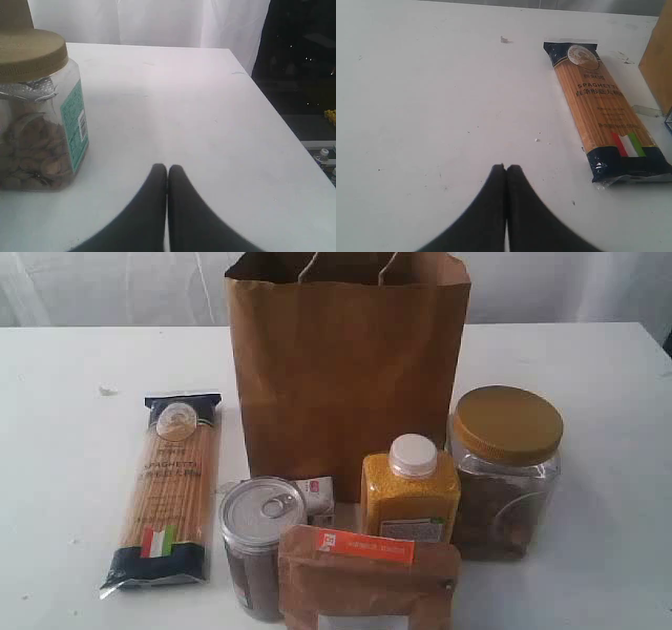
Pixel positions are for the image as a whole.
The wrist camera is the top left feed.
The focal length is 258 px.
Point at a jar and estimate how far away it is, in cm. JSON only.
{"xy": [36, 105], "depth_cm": 24.3}
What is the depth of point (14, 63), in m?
0.216
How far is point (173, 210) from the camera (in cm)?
8.2
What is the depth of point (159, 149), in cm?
37.2
